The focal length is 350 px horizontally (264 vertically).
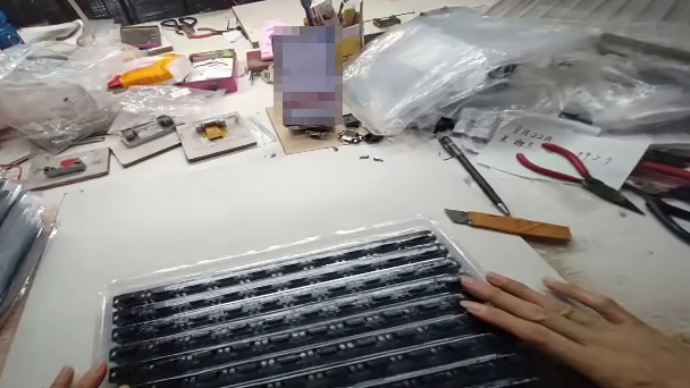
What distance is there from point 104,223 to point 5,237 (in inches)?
3.94

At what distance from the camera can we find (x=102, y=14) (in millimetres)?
1987

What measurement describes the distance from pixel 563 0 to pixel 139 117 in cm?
62.1

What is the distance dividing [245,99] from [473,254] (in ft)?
1.48

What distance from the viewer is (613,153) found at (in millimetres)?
489

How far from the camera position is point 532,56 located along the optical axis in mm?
492

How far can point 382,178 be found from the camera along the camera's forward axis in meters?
0.46

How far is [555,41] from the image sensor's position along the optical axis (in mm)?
498

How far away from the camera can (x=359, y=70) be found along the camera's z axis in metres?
0.57

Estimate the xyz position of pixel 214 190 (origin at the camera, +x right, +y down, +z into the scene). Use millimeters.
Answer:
(-162, -5, 420)

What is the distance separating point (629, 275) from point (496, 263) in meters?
0.11

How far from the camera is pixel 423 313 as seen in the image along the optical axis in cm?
32.8

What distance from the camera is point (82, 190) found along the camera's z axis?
0.41 meters

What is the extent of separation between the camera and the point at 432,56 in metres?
0.51

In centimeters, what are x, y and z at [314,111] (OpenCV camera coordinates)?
(-4.2, -14.7, 47.3)

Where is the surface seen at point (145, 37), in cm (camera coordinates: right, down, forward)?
(-49.4, -52.8, 75.6)
